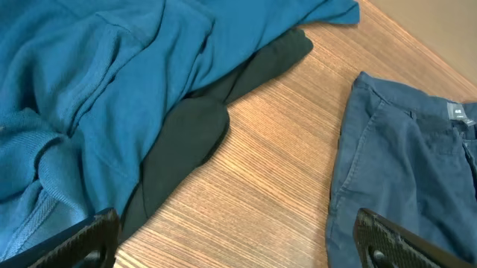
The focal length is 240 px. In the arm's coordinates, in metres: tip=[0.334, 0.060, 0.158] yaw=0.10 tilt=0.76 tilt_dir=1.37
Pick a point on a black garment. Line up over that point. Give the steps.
Black garment: at (194, 129)
Spot straight below the gripper: (192, 207)
Offset right in the picture ≈ -0.006 m
Offset up in the picture ≈ 0.075 m
Picture right, in the arm's axes = (cos(yaw), sin(yaw)) = (cos(0.10), sin(0.10)) = (0.995, 0.100)
Picture up, in the arm's axes = (-sin(yaw), cos(yaw)) = (-0.100, 0.995)
Move = offset right × picture right + offset up × picture up = -0.006 × (0.995, 0.100) + 0.075 × (-0.100, 0.995) = (-0.013, 0.074) m
Goal = tip + move = (0.334, 0.060) + (-0.013, 0.074) = (0.321, 0.134) m
Length of the move = √((-0.013)² + 0.074²) = 0.075 m
Lined up before the move (within 0.02 m)? 0.075 ≥ 0.02, so no
